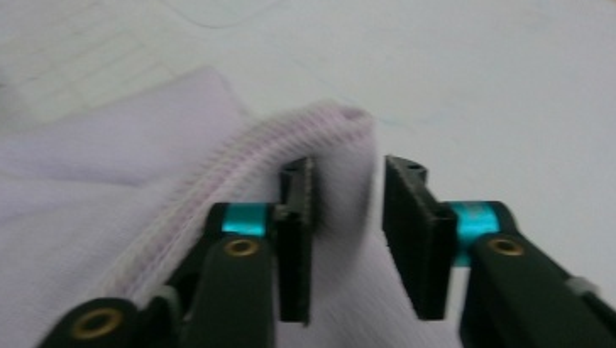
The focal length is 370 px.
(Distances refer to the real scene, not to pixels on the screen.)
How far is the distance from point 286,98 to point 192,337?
6.64 inches

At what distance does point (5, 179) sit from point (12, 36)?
0.134 meters

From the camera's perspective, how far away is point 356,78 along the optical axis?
0.214 m

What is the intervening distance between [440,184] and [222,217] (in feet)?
0.424

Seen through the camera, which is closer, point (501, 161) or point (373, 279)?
point (373, 279)

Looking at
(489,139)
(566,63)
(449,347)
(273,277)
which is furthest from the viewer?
(566,63)

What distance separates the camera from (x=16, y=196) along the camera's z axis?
14.7cm

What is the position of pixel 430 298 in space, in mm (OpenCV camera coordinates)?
(26, 26, 77)

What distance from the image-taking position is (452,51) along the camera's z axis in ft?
0.744

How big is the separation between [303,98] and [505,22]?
150 mm

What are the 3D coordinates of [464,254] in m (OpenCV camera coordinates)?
(0.032, 0.017, 0.075)

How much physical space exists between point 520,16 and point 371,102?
0.439ft

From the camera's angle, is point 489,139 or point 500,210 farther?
point 489,139

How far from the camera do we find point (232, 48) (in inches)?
8.89

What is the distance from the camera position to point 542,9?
25.1cm

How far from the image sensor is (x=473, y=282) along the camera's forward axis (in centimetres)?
6.7

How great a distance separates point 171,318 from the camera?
0.201ft

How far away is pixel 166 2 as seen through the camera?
248 mm

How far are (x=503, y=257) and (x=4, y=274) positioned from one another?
154 mm

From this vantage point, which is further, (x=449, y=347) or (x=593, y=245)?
(x=593, y=245)

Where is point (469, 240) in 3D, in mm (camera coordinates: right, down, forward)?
(33, 14, 75)

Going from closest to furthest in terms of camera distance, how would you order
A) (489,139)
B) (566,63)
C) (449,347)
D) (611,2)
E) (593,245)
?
(449,347), (593,245), (489,139), (566,63), (611,2)

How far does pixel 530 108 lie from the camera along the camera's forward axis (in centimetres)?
20.4
